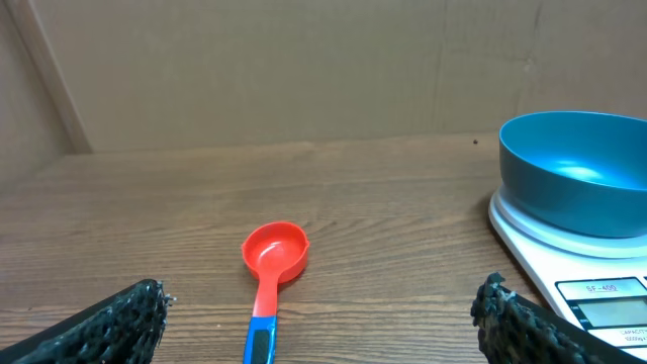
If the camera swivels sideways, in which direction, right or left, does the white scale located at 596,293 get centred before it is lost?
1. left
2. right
2
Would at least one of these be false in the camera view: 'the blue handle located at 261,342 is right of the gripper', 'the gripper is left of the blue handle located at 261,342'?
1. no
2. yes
2
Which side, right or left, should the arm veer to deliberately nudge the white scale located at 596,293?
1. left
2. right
2
